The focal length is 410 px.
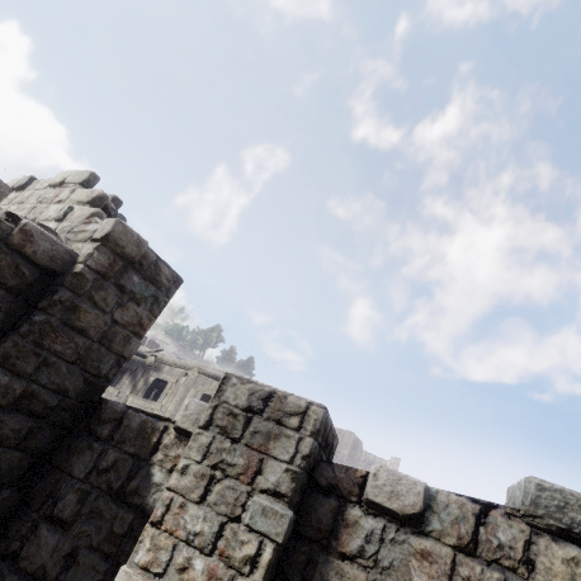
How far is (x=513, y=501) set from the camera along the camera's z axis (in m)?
3.88

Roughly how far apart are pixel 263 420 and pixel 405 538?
1.81 metres

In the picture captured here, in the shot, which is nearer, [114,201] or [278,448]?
[278,448]

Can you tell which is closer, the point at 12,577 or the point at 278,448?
the point at 278,448

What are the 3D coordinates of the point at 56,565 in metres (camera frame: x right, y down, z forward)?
(-2.41, 2.88, 4.28)

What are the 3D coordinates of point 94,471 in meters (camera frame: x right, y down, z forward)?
(-2.25, 2.12, 4.80)

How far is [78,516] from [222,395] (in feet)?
6.73

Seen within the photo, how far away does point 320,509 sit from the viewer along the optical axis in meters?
3.98

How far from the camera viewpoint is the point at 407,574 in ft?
11.4

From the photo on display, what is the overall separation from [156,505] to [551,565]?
3.74 meters

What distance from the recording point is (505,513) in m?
3.58

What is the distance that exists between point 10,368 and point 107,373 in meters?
1.10

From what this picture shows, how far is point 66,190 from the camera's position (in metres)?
7.86

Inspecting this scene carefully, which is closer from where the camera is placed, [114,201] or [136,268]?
[136,268]

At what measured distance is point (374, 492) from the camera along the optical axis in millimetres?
3891

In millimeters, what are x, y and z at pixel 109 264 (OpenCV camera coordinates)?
(-2293, -299, 5507)

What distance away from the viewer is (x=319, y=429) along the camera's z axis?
161 inches

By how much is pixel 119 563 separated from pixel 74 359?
2386 millimetres

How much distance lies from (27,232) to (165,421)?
2681 millimetres

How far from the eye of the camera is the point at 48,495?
476 centimetres

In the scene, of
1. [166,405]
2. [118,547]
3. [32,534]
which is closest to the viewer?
[118,547]

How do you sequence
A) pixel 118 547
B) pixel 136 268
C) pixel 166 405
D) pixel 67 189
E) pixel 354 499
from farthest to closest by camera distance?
pixel 166 405, pixel 67 189, pixel 136 268, pixel 118 547, pixel 354 499

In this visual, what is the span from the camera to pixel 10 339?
4.76m
